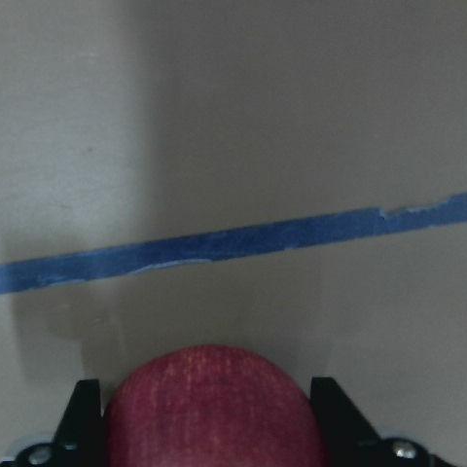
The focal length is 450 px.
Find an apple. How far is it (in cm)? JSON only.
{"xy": [203, 406], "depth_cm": 12.4}
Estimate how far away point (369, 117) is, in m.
0.14
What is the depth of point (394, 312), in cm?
15.8
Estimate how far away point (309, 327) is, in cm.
15.7
